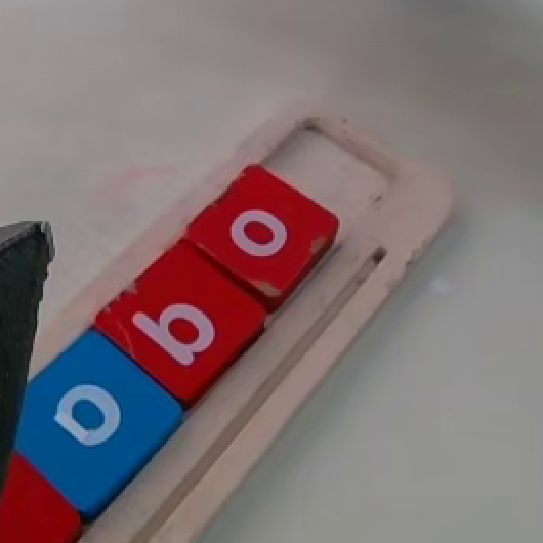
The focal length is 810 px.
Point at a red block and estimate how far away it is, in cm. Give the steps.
Position in the image: (185, 320)
Edge pixels: (137, 280), (229, 362)
Apparent span = sqrt((229 - 137)^2 + (362 - 280)^2) = 123 px
Actual span ≈ 3.1 cm
Depth = focal length * actual span / apparent span = 810 * 3.1 / 123 = 20.4 cm
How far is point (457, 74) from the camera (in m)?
0.267
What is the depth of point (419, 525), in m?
0.180
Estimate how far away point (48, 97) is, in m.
0.248
